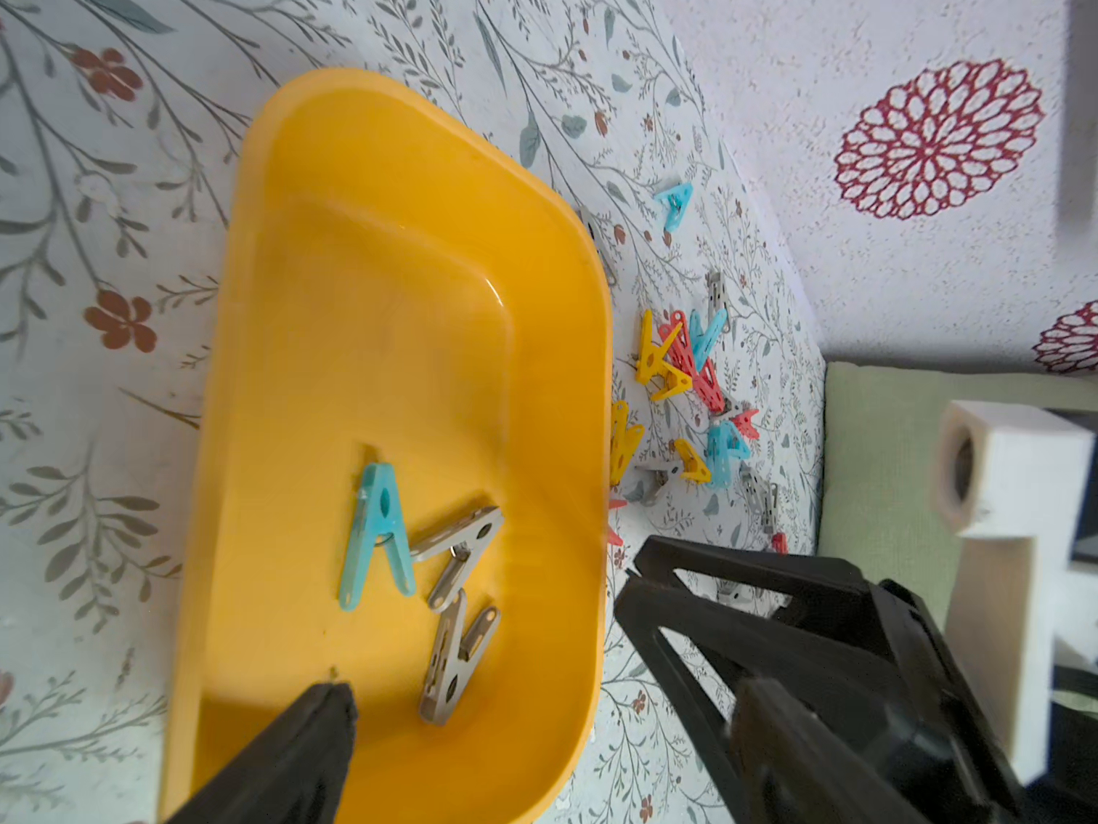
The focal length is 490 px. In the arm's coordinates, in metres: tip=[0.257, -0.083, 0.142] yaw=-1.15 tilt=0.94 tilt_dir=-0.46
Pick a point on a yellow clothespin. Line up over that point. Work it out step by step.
Yellow clothespin: at (625, 437)
Going straight down, the gripper lands at: (301, 593)
Offset right in the image ≈ 0.228 m
Offset up in the image ≈ 0.066 m
Image right, in the arm's axes = (cos(yaw), sin(yaw)) = (cos(-1.15), sin(-1.15)) = (0.408, -0.913)
Image up, in the arm's axes = (-sin(yaw), cos(yaw)) = (0.913, 0.408)
Move = offset right * image right + offset up * image up = 0.228 * (0.408, -0.913) + 0.066 * (0.913, 0.408) = (0.153, -0.181) m
Goal = tip + move = (0.257, -0.083) + (0.153, -0.181) = (0.410, -0.264) m
Length of the move = sqrt(0.153^2 + (-0.181)^2) = 0.237 m
Lined up already (within 0.02 m)? 0.237 >= 0.02, so no
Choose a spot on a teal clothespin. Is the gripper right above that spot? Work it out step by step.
Teal clothespin: at (379, 524)
Going straight down, the gripper lands at: (301, 593)
Offset right in the image ≈ 0.026 m
Offset up in the image ≈ 0.022 m
Image right, in the arm's axes = (cos(yaw), sin(yaw)) = (cos(-1.15), sin(-1.15)) = (0.408, -0.913)
Image up, in the arm's axes = (-sin(yaw), cos(yaw)) = (0.913, 0.408)
Move = offset right * image right + offset up * image up = 0.026 * (0.408, -0.913) + 0.022 * (0.913, 0.408) = (0.031, -0.015) m
Goal = tip + move = (0.257, -0.083) + (0.031, -0.015) = (0.288, -0.098) m
Length of the move = sqrt(0.031^2 + (-0.015)^2) = 0.034 m
Lined up (within 0.02 m)? 0.034 >= 0.02, so no
